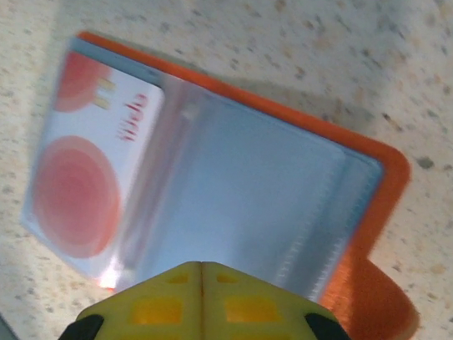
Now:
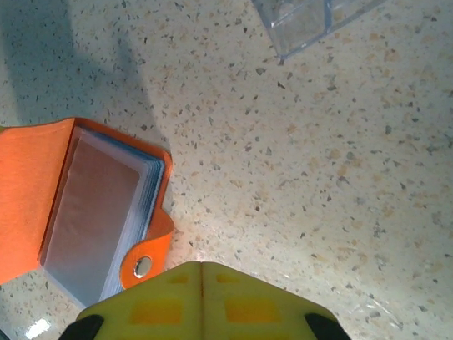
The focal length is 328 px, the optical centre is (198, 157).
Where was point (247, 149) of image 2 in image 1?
out of view
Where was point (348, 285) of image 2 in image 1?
out of view
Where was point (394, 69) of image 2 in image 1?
out of view
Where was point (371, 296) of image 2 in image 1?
out of view
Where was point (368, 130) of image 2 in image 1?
out of view
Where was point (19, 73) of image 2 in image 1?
out of view
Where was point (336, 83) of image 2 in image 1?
out of view
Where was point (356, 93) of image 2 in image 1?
out of view
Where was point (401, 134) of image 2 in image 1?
out of view
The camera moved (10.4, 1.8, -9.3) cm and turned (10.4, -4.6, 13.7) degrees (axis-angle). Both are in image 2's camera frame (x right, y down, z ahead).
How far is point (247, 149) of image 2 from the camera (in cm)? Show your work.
Same point in image 1: out of view, so can't triangulate
Estimated depth ≈ 14.9 cm
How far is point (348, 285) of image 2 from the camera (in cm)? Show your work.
Same point in image 1: out of view, so can't triangulate
Estimated depth ≈ 12.6 cm
